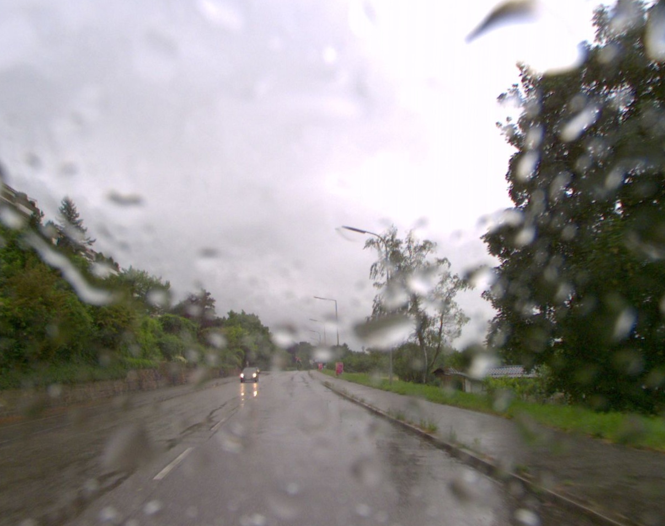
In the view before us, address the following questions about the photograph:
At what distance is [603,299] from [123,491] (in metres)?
15.7

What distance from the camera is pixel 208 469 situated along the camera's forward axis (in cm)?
736

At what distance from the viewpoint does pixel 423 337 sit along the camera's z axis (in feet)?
159

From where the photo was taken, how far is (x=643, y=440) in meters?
8.02

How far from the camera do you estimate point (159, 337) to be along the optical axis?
1813 inches

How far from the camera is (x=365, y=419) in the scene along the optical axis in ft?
47.8

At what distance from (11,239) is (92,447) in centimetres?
1130

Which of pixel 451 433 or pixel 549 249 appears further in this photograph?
pixel 549 249

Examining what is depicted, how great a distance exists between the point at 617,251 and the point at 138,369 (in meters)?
27.3

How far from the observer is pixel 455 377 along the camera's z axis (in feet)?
130

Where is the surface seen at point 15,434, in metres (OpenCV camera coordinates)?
(-7.37, 3.86, 11.33)

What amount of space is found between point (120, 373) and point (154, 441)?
19.4 m

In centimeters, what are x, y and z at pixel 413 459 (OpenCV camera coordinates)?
(126, 306, 818)

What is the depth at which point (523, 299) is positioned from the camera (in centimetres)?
2097

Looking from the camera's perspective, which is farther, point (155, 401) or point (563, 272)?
point (155, 401)

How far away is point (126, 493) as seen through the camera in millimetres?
5862

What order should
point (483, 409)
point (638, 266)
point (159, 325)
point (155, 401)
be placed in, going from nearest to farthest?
point (638, 266) < point (483, 409) < point (155, 401) < point (159, 325)

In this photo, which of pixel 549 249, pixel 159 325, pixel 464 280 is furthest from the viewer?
pixel 464 280

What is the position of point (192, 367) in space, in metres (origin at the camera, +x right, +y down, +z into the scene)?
(-13.67, 9.90, 49.89)

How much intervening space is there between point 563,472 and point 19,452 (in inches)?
374

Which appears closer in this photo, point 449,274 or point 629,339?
point 629,339

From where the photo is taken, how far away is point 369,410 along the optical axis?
1729cm

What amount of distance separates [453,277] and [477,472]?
45.5 metres
